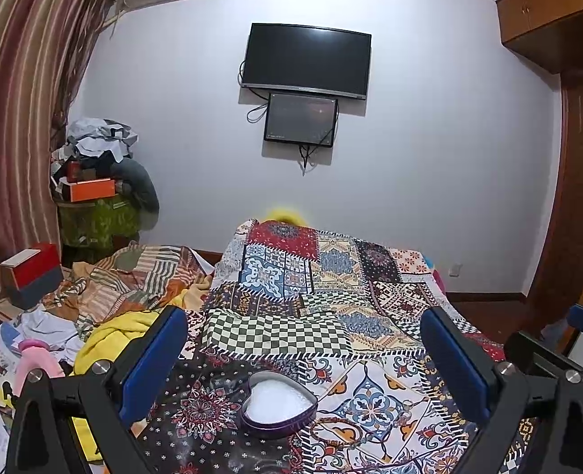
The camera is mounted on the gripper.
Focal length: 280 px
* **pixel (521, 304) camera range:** 5.7 ft
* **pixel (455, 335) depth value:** 0.3 ft
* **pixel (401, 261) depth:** 3.1 ft
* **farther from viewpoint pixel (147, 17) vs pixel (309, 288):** Pixel (147, 17)
